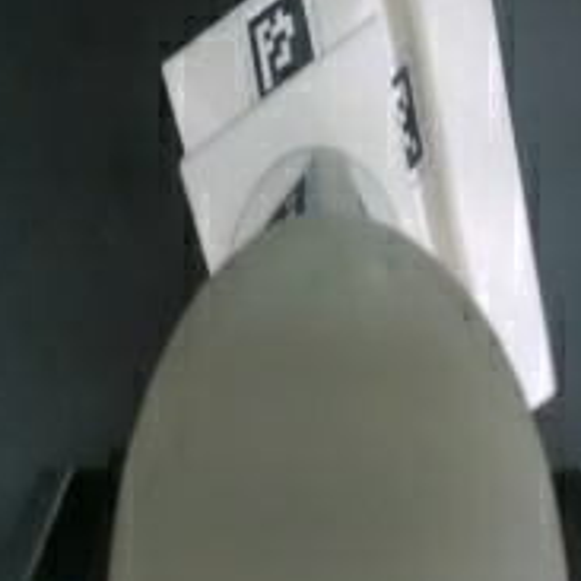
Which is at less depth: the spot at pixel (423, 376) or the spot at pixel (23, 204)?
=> The spot at pixel (423, 376) is closest.
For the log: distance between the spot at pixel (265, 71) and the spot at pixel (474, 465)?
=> Around 122 millimetres.
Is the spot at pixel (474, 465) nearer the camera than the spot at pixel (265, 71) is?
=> yes
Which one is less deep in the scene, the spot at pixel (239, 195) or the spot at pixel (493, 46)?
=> The spot at pixel (239, 195) sits closer.
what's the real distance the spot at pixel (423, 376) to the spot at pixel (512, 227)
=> My estimate is 115 millimetres.
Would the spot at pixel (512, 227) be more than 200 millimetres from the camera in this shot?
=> no
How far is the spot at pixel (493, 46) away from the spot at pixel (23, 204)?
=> About 178 millimetres apart.
